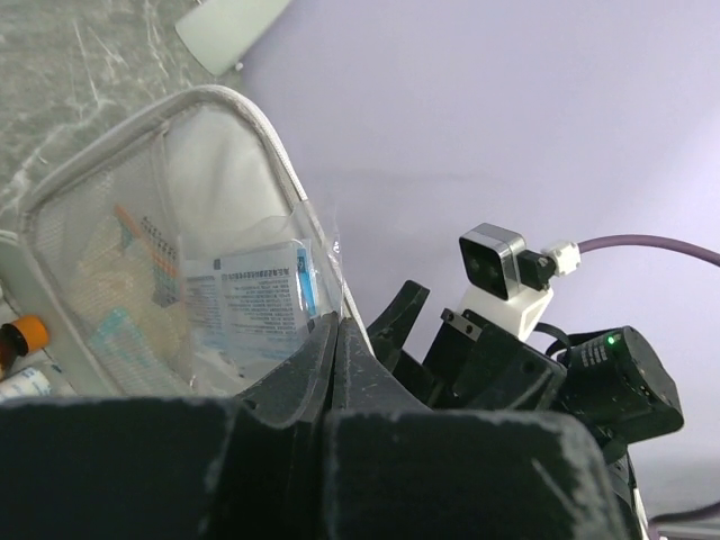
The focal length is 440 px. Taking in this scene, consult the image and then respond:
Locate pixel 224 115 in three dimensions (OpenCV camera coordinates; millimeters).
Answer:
(-71, -84, 233)

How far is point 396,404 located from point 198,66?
0.67m

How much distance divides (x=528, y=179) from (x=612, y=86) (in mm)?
140

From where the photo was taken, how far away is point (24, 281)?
0.33m

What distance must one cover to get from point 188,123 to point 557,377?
240mm

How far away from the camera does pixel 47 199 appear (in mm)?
289

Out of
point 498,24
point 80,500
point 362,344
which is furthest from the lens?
point 498,24

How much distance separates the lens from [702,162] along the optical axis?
499 mm

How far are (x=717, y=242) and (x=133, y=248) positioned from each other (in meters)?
0.62

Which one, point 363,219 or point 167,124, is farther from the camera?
point 363,219

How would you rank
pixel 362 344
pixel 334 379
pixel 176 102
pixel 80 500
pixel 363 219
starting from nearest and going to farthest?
pixel 80 500, pixel 334 379, pixel 362 344, pixel 176 102, pixel 363 219

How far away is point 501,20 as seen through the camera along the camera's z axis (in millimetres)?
537

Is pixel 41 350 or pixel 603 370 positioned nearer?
pixel 603 370

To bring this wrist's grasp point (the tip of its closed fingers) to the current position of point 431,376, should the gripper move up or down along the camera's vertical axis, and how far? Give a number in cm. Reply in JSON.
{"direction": "down", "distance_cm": 5.4}

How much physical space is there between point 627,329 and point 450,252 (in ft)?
1.26

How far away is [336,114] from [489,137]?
9.23 inches

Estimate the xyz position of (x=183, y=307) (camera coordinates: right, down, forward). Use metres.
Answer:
(-0.109, 0.022, 0.275)

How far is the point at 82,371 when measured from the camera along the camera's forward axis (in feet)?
1.20

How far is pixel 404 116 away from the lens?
0.63m

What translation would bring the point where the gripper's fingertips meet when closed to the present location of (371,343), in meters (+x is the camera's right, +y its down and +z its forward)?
(0.015, 0.032, 0.161)

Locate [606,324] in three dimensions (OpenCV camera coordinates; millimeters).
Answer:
(345, 72, 607)

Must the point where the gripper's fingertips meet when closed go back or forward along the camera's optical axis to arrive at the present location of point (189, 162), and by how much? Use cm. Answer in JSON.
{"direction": "forward", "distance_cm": 9.5}

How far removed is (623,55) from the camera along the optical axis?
1.628 feet

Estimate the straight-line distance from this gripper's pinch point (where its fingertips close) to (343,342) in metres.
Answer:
0.03

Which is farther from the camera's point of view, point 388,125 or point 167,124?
point 388,125

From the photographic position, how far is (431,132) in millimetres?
622

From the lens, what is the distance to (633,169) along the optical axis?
529 millimetres
